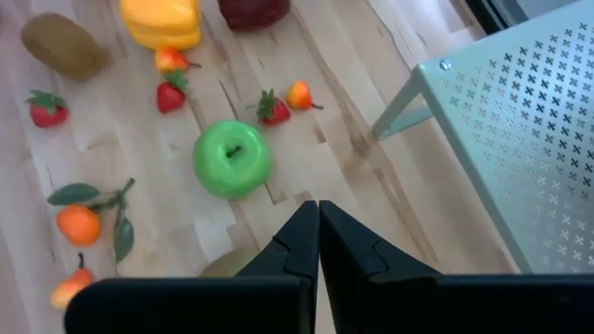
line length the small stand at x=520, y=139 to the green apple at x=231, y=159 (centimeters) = 23.6
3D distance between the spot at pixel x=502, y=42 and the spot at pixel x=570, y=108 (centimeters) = 7.4
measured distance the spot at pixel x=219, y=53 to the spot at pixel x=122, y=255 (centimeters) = 25.5
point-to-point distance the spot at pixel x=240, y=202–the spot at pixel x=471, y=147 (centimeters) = 22.7
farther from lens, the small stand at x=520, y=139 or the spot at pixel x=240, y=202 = spot at pixel x=240, y=202
